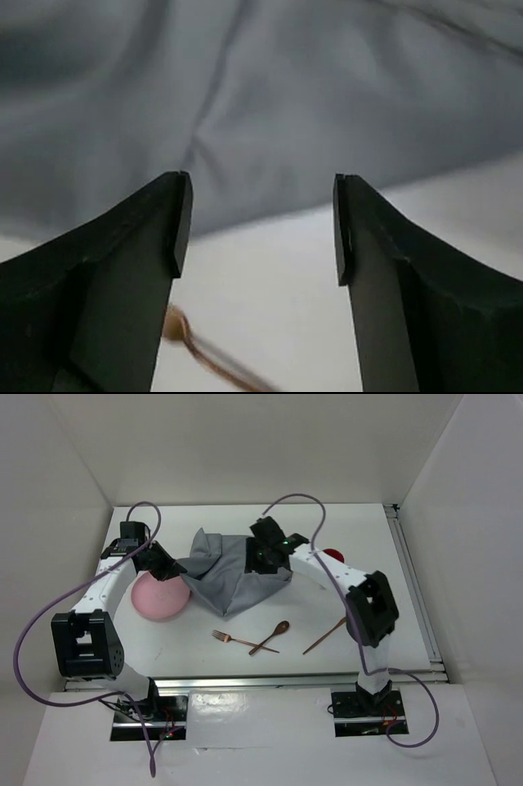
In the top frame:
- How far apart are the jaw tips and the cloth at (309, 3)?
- I'd put it at 12.0 cm.
